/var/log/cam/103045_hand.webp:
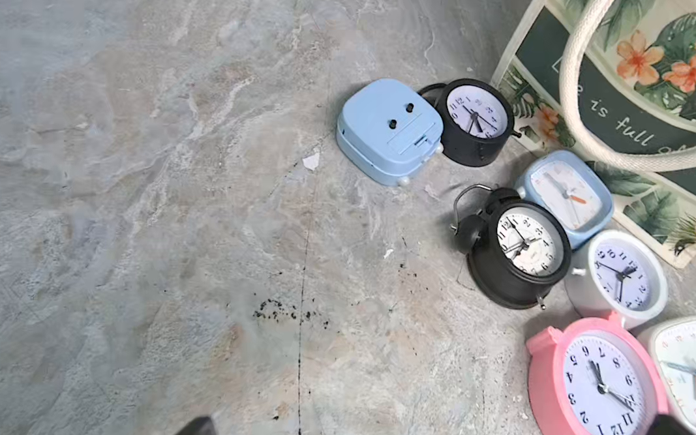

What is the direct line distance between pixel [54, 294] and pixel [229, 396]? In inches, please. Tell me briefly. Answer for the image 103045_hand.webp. Estimated: 5.5 in.
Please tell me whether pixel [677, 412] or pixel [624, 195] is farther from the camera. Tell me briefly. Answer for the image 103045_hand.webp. Farther: pixel [624, 195]
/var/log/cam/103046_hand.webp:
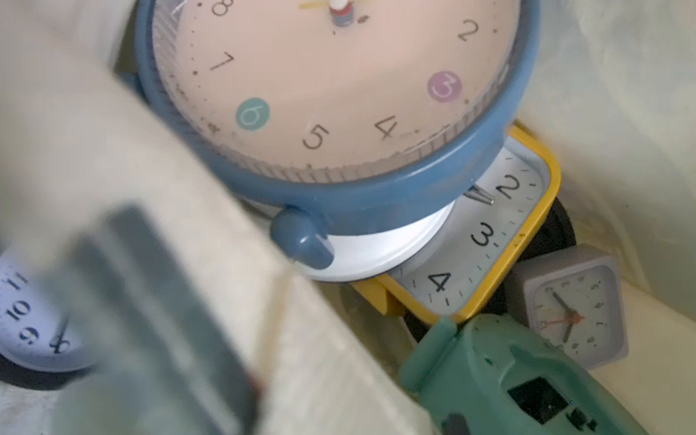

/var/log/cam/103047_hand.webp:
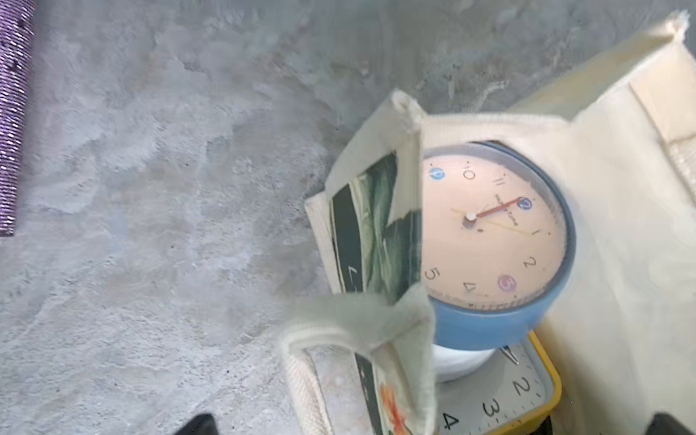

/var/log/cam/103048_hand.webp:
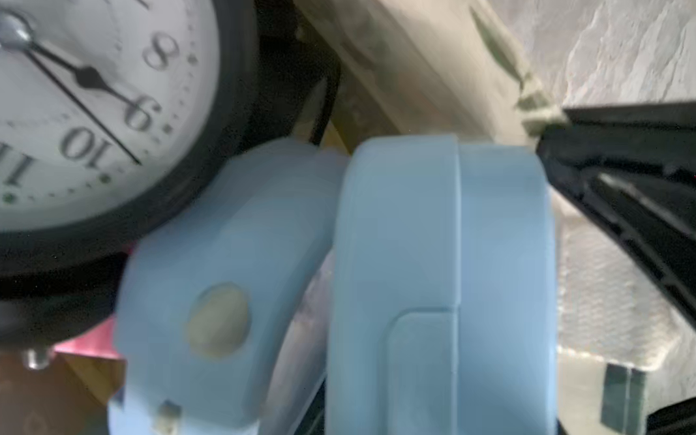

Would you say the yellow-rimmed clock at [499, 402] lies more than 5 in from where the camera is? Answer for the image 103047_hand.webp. yep
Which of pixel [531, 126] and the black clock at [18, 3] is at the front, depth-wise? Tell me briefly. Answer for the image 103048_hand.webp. The nearer one is the black clock at [18, 3].
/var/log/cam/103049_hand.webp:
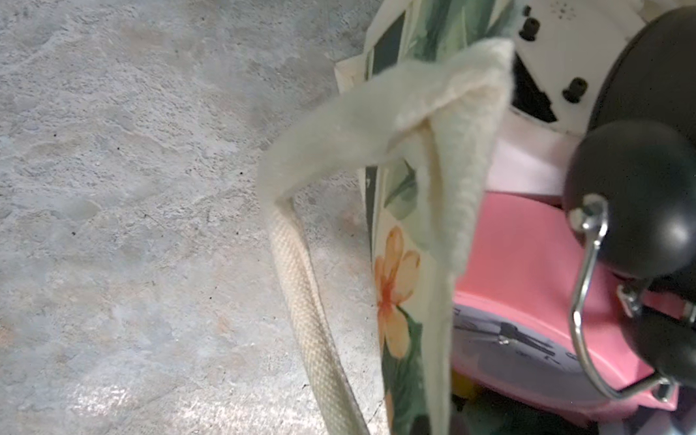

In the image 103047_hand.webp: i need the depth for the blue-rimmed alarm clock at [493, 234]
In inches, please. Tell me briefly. Looks like 9.4 in.
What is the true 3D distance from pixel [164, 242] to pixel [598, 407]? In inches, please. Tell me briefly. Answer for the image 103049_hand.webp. Around 10.2 in.
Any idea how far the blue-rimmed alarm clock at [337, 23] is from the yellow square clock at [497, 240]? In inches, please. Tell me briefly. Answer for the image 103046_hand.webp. ~4.4 in
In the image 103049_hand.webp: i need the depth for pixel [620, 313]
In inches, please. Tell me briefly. I'd estimate 4.8 in.
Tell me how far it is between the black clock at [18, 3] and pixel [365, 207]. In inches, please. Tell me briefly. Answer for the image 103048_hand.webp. ~2.9 in
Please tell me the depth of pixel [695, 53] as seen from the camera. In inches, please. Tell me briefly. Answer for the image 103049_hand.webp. 3.6 in.
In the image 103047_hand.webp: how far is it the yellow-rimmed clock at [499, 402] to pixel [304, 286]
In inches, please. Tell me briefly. It's about 6.7 in.
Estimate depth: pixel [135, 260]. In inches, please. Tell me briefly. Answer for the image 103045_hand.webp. Somewhere near 14.7 in.
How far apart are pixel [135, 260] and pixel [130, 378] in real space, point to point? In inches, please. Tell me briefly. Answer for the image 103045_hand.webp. Somewhere around 3.2 in.
